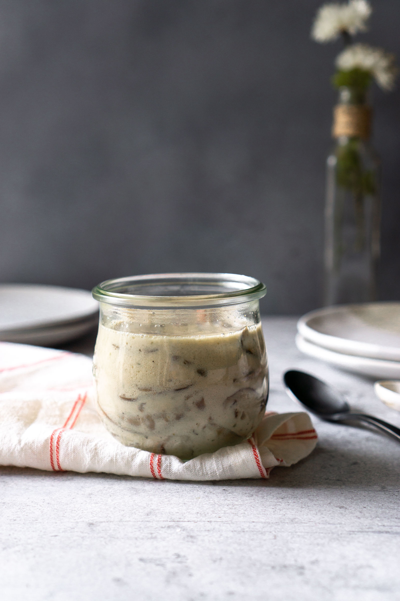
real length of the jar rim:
83 millimetres
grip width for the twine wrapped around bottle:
29 millimetres
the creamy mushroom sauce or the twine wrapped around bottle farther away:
The twine wrapped around bottle
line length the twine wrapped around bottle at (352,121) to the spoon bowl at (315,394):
291 millimetres
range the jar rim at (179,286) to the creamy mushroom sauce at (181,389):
80 millimetres
